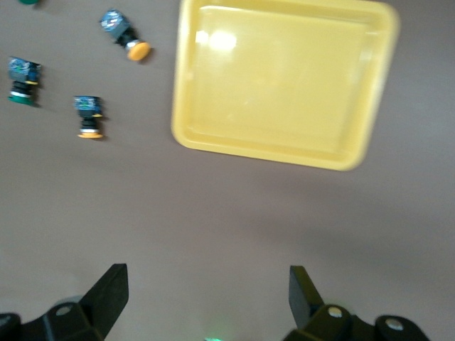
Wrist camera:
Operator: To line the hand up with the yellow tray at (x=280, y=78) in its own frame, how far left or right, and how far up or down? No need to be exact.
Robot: 10 cm to the right; 18 cm up.
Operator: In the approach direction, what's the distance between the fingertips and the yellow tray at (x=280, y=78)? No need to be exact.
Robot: Approx. 33 cm.
